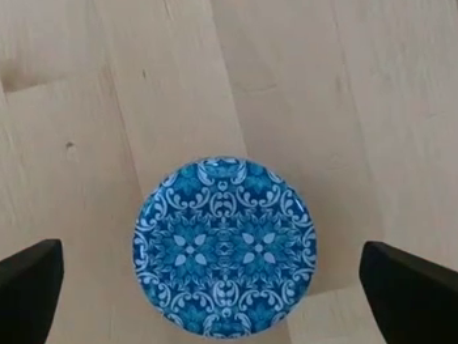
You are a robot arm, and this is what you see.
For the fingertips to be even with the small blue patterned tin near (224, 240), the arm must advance 0.029 m.
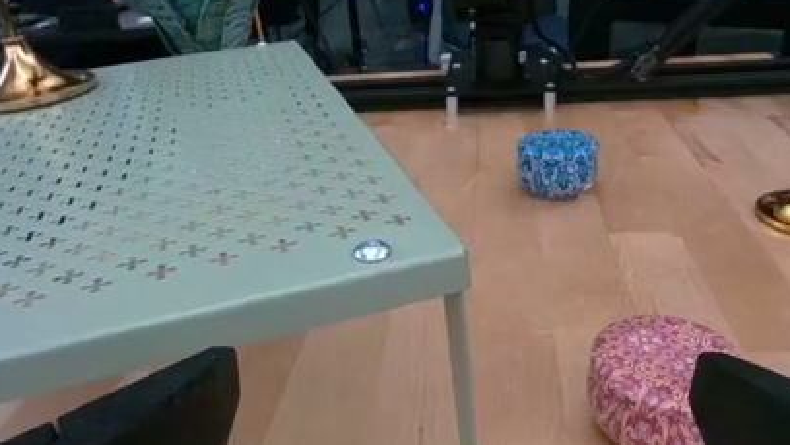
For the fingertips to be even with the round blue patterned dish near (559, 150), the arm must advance 0.391 m.
